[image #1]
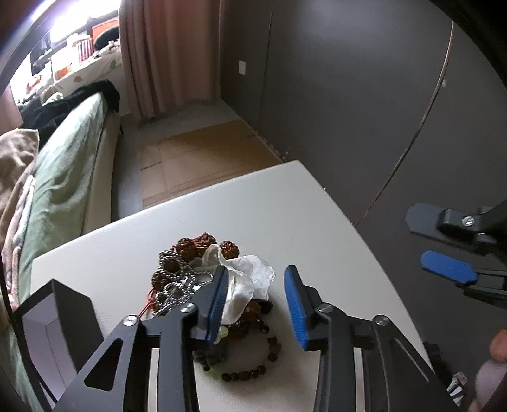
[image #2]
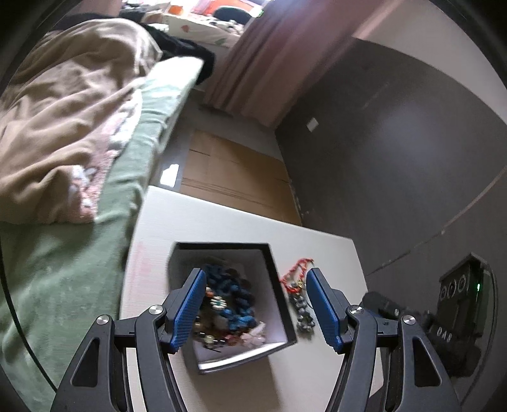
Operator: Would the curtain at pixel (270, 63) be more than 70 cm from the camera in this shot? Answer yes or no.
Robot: Yes.
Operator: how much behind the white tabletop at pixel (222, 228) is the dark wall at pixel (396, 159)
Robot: 37.9 cm.
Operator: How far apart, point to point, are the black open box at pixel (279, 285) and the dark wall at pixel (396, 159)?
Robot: 80.7 cm.
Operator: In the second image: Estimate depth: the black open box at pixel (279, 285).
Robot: 19.6 cm.
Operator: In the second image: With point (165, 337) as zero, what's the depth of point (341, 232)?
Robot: 79.7 cm.
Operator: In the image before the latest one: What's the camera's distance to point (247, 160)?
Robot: 93.3 cm.
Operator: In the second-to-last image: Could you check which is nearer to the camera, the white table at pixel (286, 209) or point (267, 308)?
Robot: Point (267, 308).
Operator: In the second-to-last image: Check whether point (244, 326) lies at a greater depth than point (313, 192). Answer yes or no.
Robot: No.
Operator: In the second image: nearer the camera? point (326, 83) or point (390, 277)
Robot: Point (390, 277).
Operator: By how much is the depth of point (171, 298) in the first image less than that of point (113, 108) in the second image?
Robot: 11.7 cm.
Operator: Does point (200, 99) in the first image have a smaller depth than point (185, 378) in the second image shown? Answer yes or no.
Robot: No.
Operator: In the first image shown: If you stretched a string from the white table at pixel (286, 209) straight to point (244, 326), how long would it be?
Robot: 12.9 cm.
